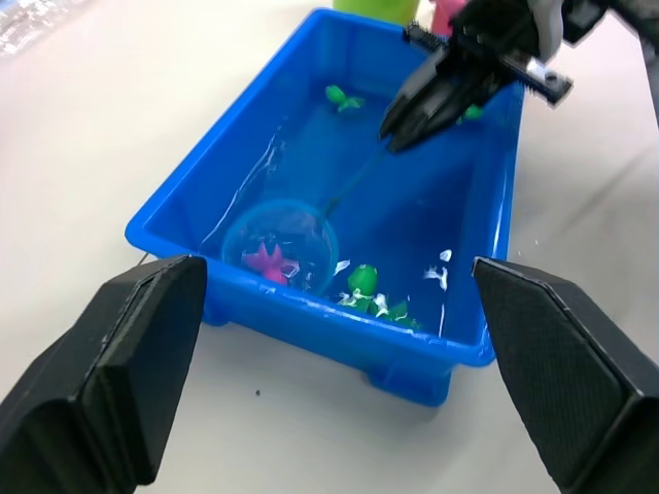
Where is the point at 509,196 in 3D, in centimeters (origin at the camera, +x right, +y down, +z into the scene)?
(10.8, -3.0, 23.7)

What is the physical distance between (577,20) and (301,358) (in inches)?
10.79

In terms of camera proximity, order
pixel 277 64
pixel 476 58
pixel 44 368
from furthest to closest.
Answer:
pixel 277 64 > pixel 476 58 > pixel 44 368

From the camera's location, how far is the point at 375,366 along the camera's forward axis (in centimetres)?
23.0

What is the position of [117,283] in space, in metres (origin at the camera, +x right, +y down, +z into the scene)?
(-0.038, 0.007, 0.074)

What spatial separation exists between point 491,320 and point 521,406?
0.065 feet

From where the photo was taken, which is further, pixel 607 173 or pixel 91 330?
pixel 607 173

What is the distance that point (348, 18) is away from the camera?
0.362 metres

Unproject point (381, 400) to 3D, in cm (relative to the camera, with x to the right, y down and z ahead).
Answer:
(3.2, 8.9, 23.5)

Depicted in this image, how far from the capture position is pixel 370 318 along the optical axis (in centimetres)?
18.6

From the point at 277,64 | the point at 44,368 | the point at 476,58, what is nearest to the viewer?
the point at 44,368

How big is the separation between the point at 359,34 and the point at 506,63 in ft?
0.598

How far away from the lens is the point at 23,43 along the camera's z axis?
0.476 metres

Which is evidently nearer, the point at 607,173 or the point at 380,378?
the point at 380,378

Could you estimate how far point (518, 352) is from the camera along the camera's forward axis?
7.9 centimetres

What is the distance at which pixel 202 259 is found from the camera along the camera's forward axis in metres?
0.096

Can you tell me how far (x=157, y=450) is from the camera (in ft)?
0.227

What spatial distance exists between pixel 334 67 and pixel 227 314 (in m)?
0.266

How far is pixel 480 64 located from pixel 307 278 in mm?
166

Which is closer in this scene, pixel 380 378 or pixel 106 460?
pixel 106 460

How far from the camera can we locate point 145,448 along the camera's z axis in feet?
0.214

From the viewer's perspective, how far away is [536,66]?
8.86 inches

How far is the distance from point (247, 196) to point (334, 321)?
0.153m
